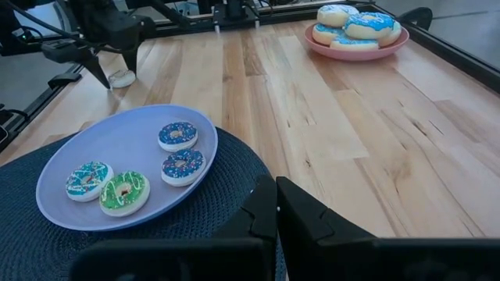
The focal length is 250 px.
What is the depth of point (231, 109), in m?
0.390
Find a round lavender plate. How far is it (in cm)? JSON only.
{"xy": [119, 143], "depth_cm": 33.5}
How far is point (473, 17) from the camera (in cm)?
265.8
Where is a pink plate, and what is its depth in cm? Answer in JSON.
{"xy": [341, 55], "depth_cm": 46.0}
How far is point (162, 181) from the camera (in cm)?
27.6
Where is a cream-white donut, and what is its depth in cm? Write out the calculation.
Position in the image: (369, 26)
Opposite edges: (344, 25), (393, 25)
Size in pixels = 393 - 344 = 49 px
True size ≈ 8.3 cm
Distance = focal length · true size / size in pixels = 250 · 8.3 / 49 = 42.3 cm
